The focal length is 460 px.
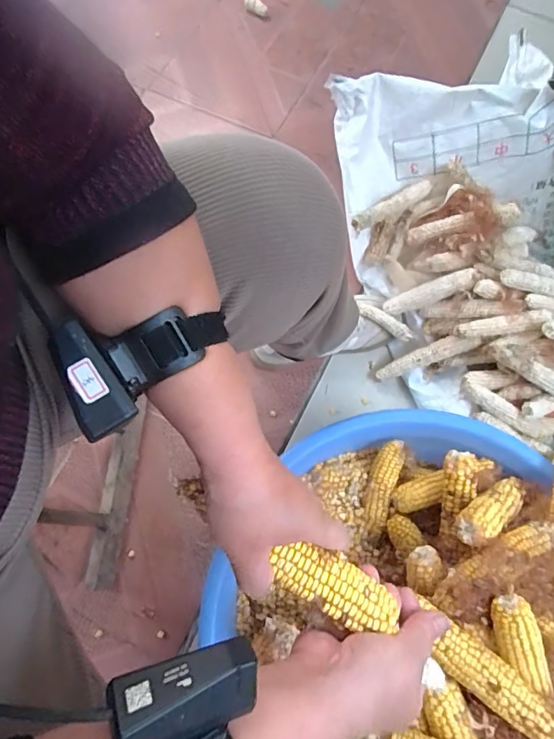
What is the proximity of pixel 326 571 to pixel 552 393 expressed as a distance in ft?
1.679

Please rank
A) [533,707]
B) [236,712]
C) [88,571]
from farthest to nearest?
[88,571], [533,707], [236,712]

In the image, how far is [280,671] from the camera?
11.14 inches

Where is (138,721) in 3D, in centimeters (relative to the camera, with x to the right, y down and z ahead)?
(-6.3, 16.1, 20.9)

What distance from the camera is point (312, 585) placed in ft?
1.020

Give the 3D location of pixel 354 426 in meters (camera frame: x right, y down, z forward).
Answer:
(0.099, 0.073, 0.579)

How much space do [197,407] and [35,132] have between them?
15.7 centimetres

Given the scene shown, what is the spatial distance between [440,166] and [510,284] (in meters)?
0.245

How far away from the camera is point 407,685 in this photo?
0.934 ft

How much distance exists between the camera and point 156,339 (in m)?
0.269

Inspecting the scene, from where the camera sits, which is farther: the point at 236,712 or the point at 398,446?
the point at 398,446

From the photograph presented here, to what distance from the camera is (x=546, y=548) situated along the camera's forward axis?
17.73 inches

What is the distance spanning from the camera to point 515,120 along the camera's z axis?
2.329ft

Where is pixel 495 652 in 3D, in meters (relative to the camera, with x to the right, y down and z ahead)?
(0.202, 0.261, 0.413)

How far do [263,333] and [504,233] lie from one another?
1.624ft

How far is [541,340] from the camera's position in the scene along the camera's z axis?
0.681 m

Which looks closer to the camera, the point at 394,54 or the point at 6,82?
the point at 6,82

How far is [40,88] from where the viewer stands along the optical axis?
20.0cm

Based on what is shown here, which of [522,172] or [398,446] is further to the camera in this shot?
[522,172]

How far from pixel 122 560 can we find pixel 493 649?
0.504 metres

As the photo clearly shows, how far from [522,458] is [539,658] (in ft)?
0.732

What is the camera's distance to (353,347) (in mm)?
753

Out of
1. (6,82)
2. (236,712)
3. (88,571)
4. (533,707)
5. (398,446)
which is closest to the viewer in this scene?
(6,82)
